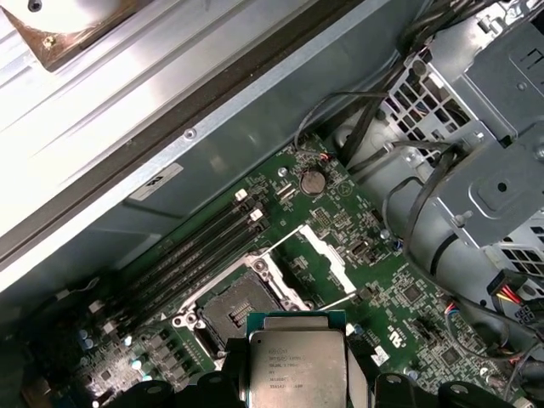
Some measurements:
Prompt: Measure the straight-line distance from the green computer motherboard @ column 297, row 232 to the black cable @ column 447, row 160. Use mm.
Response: ~126 millimeters

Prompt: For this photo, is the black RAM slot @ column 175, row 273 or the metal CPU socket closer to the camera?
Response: The metal CPU socket

